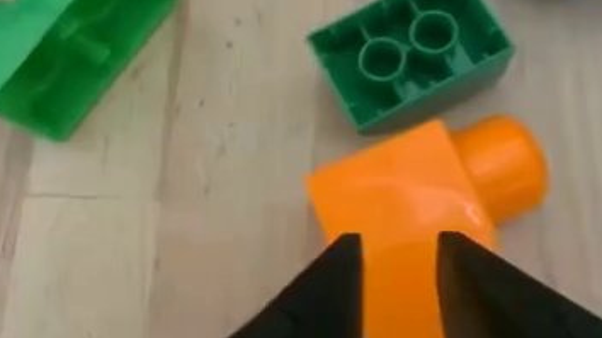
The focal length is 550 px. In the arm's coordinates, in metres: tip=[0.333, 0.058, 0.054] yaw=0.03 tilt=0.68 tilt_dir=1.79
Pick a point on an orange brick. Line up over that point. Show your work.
Orange brick: pixel (414, 197)
Where the gripper would land: (403, 264)
Offset right in the picture ≈ 0.002 m
Offset up in the picture ≈ 0.016 m
Picture right, in the arm's axes = (cos(yaw), sin(yaw)) = (cos(0.03), sin(0.03)) = (1.000, 0.030)
Picture up, in the arm's axes = (-sin(yaw), cos(yaw)) = (-0.030, 1.000)
Move = offset right * picture right + offset up * picture up = 0.002 * (1.000, 0.030) + 0.016 * (-0.030, 1.000) = (0.002, 0.016) m
Goal = tip + move = (0.333, 0.058) + (0.002, 0.016) = (0.335, 0.074) m
Length of the move = sqrt(0.002^2 + 0.016^2) = 0.016 m
Already lined up (within 0.02 m)? 0.016 < 0.02, so yes
